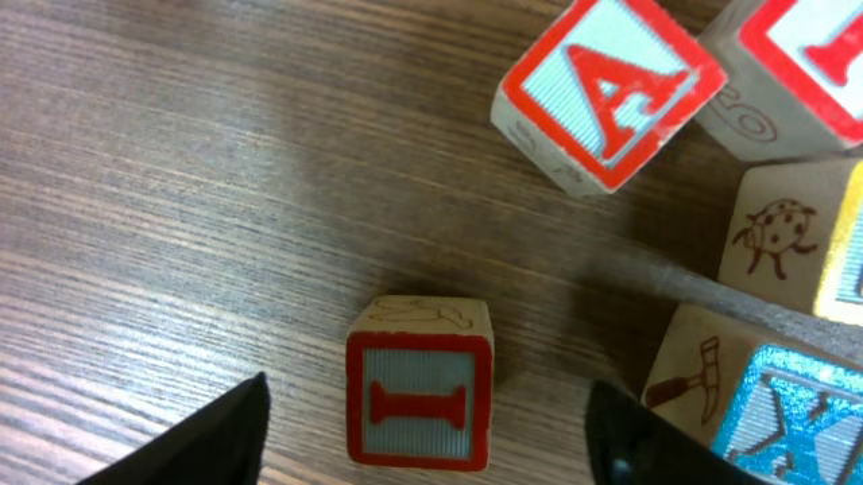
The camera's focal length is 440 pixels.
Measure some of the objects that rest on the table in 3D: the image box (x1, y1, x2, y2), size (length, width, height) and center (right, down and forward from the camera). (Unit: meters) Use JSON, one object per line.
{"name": "wooden letter block", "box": [347, 296, 494, 472], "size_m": [0.029, 0.028, 0.032], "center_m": [-0.001, 0.029, 0.101]}

